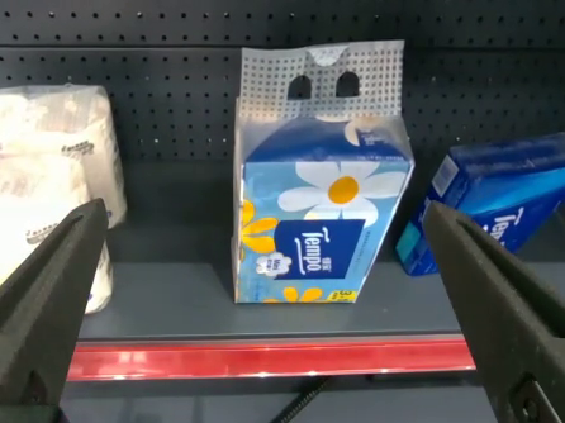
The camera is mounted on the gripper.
**Would a 9 cm slot accommodate the blue-and-white tissue pack at (324, 157) widthwise? (yes/no)**
No

